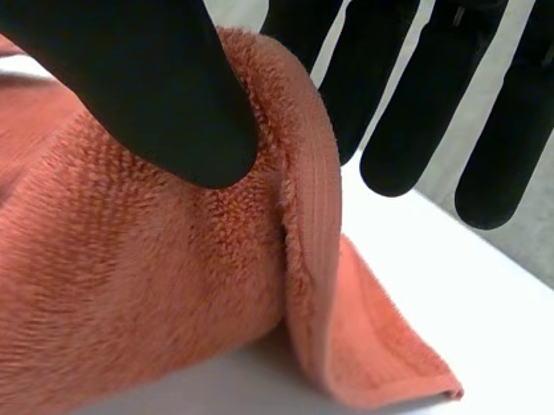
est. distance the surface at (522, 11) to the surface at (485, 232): 25.0 centimetres
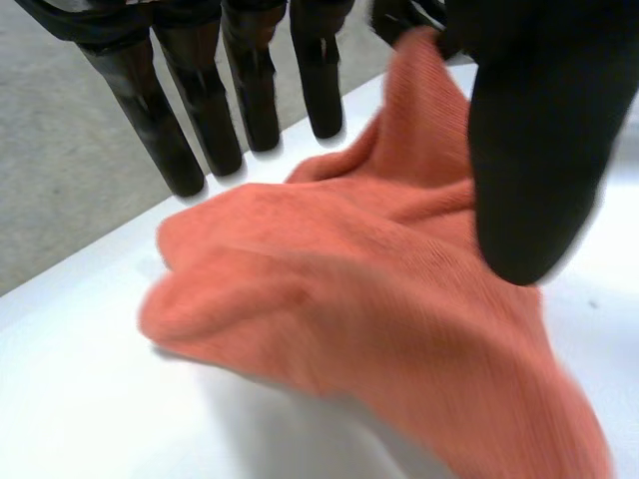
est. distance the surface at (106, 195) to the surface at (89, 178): 3.7 centimetres
